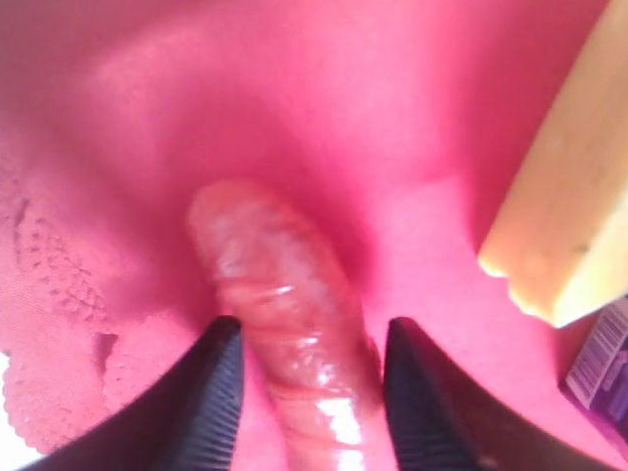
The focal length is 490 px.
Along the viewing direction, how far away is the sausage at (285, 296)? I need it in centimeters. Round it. 11 centimeters.
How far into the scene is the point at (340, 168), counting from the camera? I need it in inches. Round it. 5 inches.
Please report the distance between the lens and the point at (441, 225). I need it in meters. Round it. 0.13 meters.
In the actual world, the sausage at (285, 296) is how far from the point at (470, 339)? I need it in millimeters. 62 millimeters.
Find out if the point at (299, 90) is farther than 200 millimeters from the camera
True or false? False.
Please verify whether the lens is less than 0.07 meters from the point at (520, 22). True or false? False.
